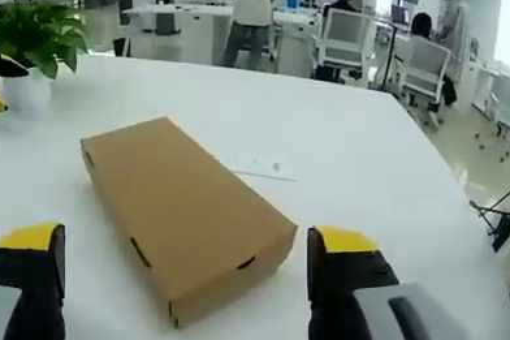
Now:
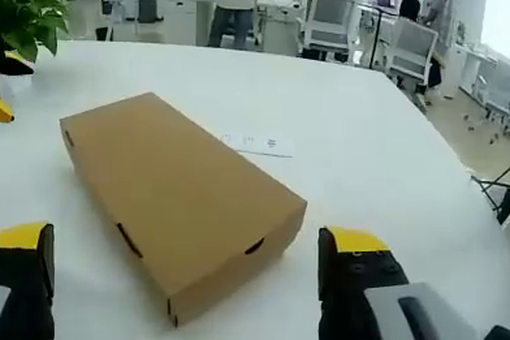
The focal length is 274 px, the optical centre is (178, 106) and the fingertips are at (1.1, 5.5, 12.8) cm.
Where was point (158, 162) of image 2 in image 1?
[168, 185]
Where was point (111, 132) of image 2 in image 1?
[127, 155]
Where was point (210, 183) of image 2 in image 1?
[211, 205]
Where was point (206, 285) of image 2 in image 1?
[203, 292]
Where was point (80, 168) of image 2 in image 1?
[98, 187]
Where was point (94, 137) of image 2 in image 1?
[112, 157]
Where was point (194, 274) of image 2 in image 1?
[193, 282]
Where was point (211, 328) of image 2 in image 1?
[210, 332]
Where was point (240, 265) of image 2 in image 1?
[234, 278]
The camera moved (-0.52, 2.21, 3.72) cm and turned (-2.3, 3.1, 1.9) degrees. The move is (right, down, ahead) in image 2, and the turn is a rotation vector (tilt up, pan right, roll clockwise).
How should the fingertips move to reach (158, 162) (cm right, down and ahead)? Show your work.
In image 1: (168, 185)
Lens distortion: too large to triangulate
Depth by eye ≈ 28.0 cm
Right of the camera ≈ -2.2 cm
Down from the camera ≈ 5.8 cm
Offset = (right, down, depth) - fingertips = (-2.2, 5.8, 28.0) - (1.1, 5.5, 12.8) = (-3.3, 0.3, 15.2) cm
Between the fingers? no
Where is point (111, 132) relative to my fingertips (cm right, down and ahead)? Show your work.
In image 1: (127, 155)
Lens distortion: small
With the camera's turn undone = (127, 155) rotated by (2.3, -3.1, -1.9) degrees = (113, 146)
Disparity in y = 146 - 132 = 14 px
Pixels from centre = 146 - 106 = 40 px
Depth = (focal length * move down - pixels from centre * move ahead) / disparity = (274 * 2.21 - 40 * 3.72) / 14 = (605.54 - 148.8) / 14 = 456.74 / 14 = 32.6 cm
Right of the camera ≈ -8.2 cm
Down from the camera ≈ 3.2 cm
Offset = (right, down, depth) - fingertips = (-8.2, 3.2, 32.6) - (1.1, 5.5, 12.8) = (-9.3, -2.3, 19.8) cm
Between the fingers? no
